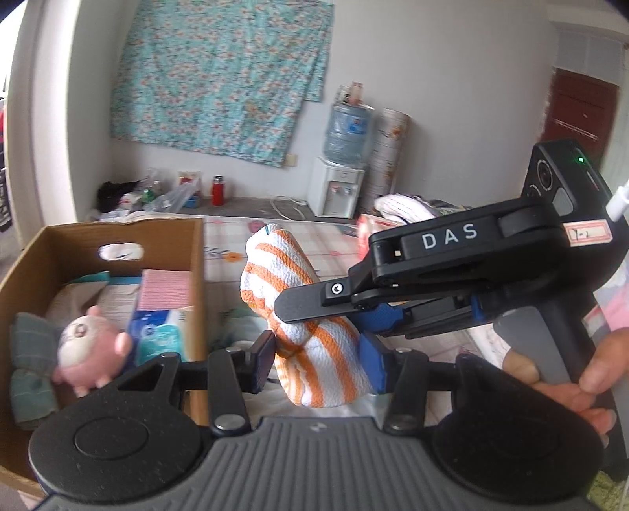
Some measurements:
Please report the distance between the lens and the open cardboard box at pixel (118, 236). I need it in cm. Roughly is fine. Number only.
40
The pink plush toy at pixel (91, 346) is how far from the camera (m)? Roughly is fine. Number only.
0.23
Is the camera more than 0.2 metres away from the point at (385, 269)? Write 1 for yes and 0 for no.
0
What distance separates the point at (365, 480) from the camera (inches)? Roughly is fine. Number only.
2
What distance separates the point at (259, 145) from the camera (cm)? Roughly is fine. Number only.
185
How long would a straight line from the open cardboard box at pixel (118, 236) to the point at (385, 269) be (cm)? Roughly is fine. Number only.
45
